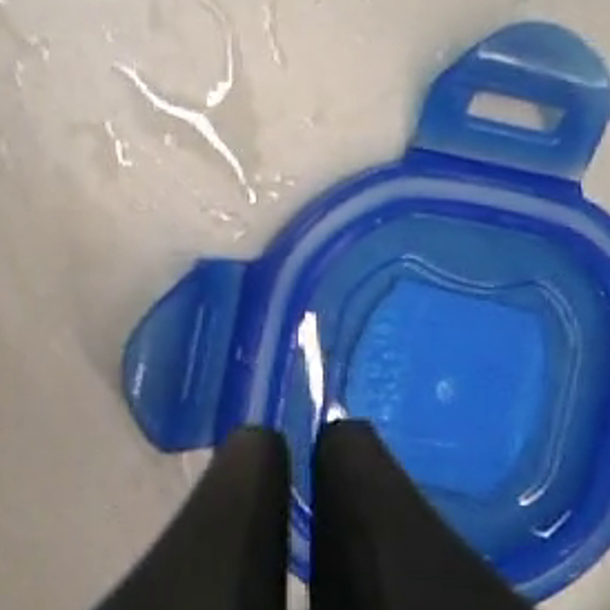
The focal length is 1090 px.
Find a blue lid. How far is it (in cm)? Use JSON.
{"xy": [453, 301], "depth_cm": 20.1}
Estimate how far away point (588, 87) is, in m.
0.203
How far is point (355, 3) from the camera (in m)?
0.191
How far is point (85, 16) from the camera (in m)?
0.180
